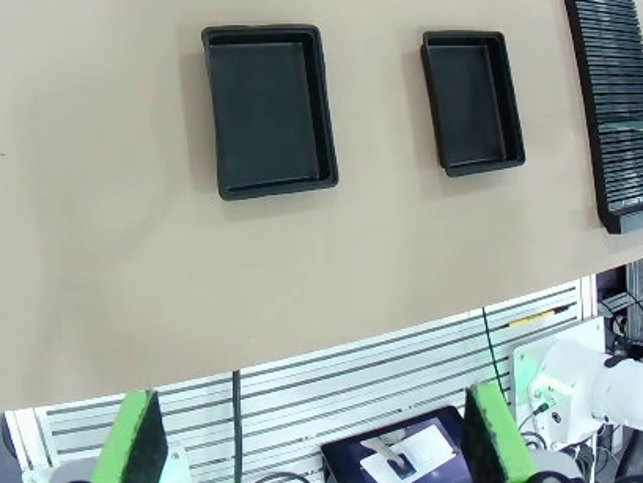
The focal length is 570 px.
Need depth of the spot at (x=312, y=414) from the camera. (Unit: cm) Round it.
I'd estimate 83 centimeters.
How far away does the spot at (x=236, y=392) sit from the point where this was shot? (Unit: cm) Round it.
About 75 centimeters from the camera.
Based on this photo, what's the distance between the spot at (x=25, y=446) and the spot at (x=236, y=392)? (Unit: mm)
I get 311 millimeters.
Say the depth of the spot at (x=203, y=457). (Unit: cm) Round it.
Roughly 76 centimeters from the viewpoint.
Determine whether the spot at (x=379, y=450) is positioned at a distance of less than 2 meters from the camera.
Yep
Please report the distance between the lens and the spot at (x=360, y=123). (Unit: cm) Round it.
Roughly 68 centimeters from the viewpoint.
